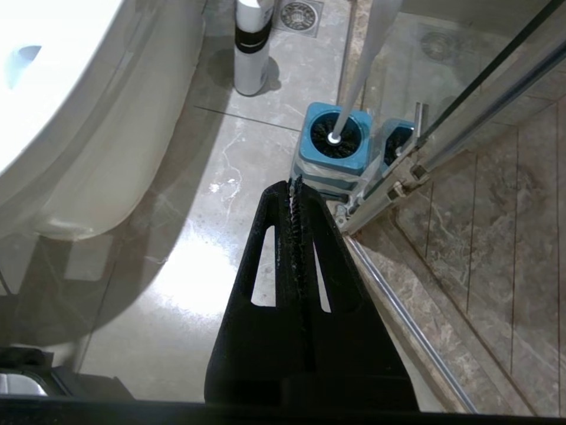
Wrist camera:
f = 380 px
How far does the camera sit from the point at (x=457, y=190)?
75.5 centimetres

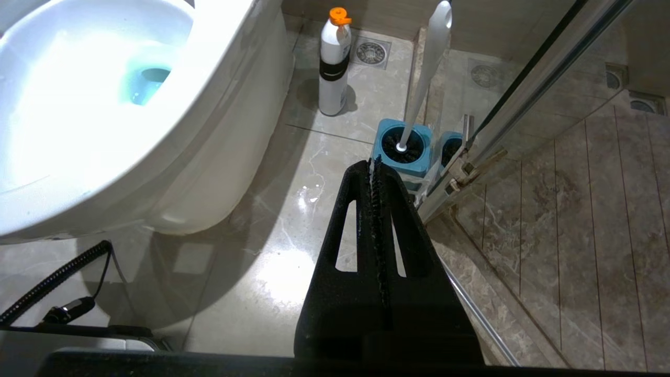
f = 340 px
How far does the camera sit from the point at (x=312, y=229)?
72.8 centimetres

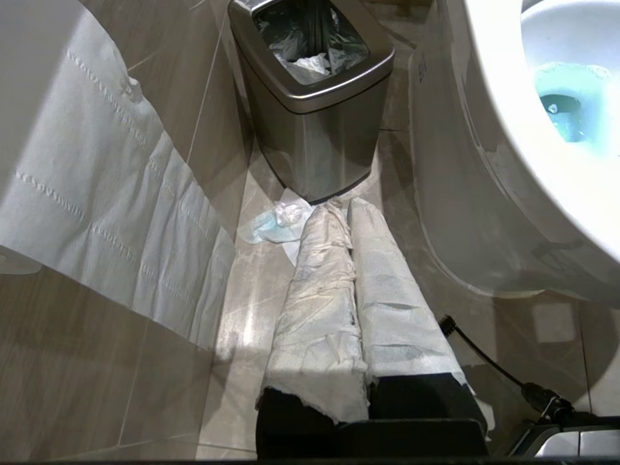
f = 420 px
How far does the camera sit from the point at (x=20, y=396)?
28.2 centimetres

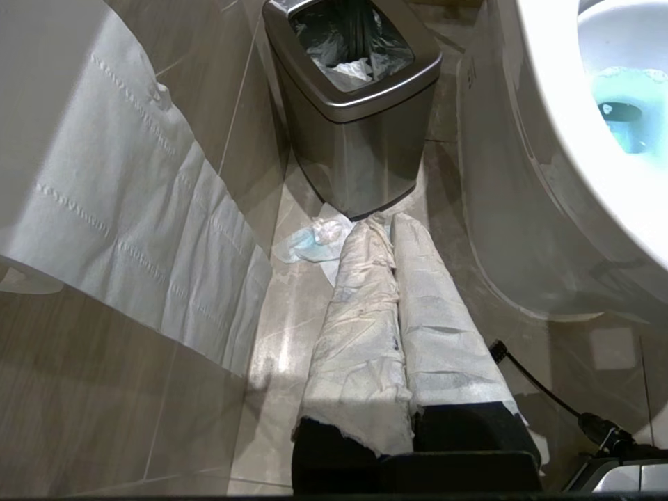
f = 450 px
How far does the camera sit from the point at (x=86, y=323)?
32.9 centimetres

